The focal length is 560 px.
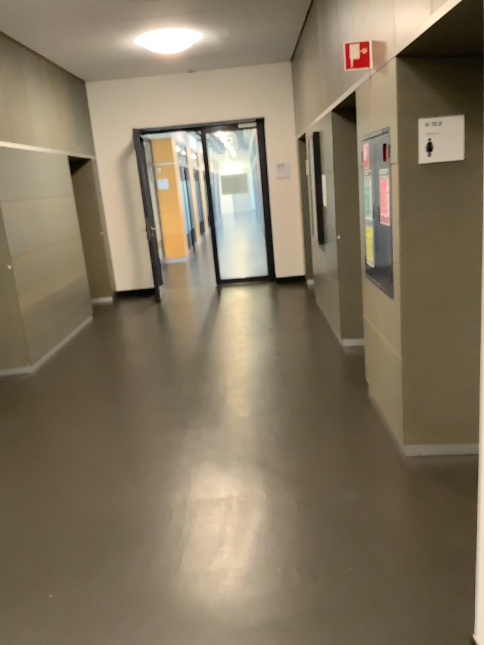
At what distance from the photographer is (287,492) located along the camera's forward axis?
2.89 m

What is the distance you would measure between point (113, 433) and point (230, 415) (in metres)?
0.80

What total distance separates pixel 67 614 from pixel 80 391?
2.55m

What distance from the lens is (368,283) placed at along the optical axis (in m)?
3.66

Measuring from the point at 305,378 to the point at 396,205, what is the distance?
1964 mm

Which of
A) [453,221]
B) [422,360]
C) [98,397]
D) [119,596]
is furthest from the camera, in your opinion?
[98,397]

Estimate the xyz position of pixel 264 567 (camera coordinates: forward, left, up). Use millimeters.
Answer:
(2343, -93, -1022)

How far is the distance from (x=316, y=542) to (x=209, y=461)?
958 millimetres

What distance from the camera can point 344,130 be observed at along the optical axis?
4.65 meters

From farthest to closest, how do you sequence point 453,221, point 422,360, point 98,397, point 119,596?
1. point 98,397
2. point 422,360
3. point 453,221
4. point 119,596

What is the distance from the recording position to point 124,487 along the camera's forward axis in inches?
121

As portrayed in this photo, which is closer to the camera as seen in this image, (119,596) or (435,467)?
(119,596)

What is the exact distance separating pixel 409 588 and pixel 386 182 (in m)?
2.08

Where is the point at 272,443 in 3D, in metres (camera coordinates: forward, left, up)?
(3.43, -0.18, -0.74)

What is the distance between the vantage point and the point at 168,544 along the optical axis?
2552 millimetres

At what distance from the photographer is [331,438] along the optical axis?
3426 mm

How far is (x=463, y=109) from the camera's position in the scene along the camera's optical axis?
8.73ft

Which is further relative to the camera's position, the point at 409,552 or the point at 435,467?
the point at 435,467

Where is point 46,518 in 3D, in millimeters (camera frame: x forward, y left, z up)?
(2844, 990, -995)

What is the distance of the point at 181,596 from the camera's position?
2229 mm

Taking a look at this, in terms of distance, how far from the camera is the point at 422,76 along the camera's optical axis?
2.65m

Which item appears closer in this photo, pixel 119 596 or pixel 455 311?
pixel 119 596

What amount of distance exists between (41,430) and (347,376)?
2.33 metres
